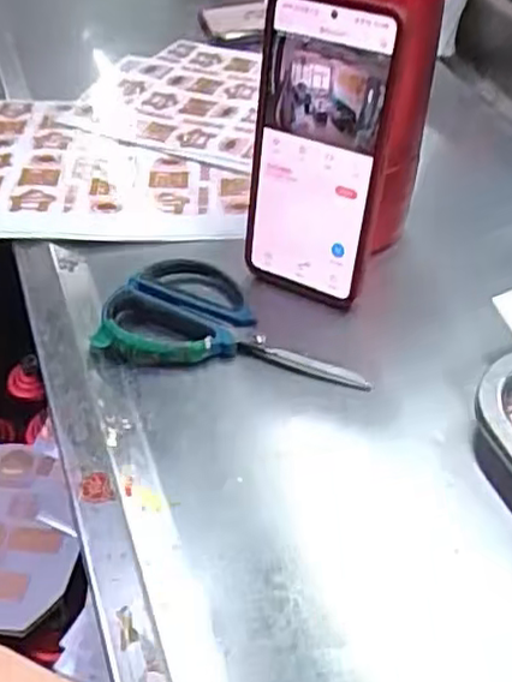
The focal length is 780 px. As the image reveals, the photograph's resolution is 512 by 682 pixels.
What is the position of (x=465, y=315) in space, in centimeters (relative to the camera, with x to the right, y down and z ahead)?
(13.0, -1.6, 48.9)

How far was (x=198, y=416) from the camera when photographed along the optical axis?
43.2 cm

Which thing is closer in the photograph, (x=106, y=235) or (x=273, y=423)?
(x=273, y=423)

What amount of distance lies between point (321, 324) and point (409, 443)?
11.5cm

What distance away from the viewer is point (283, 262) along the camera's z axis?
50.5cm

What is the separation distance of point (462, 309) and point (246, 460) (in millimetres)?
180

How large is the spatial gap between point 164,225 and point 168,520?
26.0 centimetres

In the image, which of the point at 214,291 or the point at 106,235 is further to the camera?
the point at 106,235

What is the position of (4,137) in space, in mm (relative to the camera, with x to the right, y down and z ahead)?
(-206, -166, 658)

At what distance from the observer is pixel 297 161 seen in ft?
1.54

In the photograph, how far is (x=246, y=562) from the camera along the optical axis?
1.178 ft

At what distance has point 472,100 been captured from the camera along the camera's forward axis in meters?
0.75

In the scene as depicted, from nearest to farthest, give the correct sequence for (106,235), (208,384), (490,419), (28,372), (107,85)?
1. (490,419)
2. (208,384)
3. (106,235)
4. (107,85)
5. (28,372)

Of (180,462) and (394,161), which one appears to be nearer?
(180,462)

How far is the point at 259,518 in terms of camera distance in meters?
0.38

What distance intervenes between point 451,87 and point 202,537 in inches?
21.39

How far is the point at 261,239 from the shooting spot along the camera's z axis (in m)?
0.51

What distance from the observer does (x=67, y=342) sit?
18.29 inches

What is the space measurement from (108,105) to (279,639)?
0.53 metres

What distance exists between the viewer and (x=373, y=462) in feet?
1.30

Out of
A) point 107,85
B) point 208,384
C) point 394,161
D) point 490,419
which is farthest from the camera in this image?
point 107,85

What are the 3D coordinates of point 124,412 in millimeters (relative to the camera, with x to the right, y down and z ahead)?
(-72, 39, 429)

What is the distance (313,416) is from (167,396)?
0.08m
